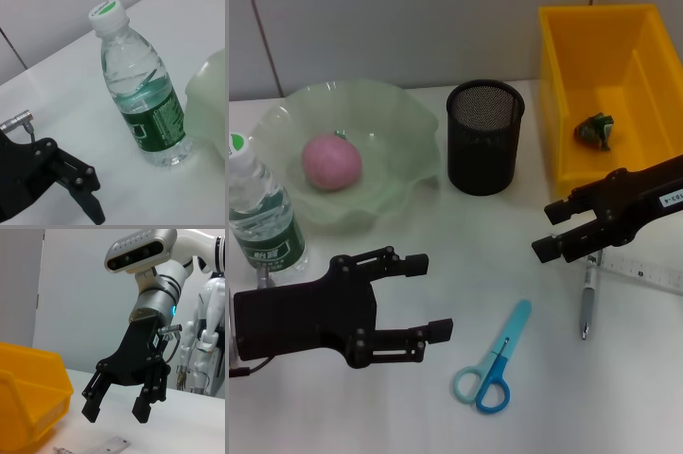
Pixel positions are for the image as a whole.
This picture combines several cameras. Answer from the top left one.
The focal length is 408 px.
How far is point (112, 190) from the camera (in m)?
0.446
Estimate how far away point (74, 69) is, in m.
0.706
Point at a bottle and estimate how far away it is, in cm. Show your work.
Pixel: (144, 104)
Edge pixels: (101, 3), (176, 163)
Size in pixels = sqrt((176 - 101)**2 + (163 - 3)**2) = 177 px
Real size ~ 18.1 cm
Depth = focal length * real size / size in pixels = 408 * 18.1 / 177 = 41.7 cm
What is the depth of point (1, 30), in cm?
76.5
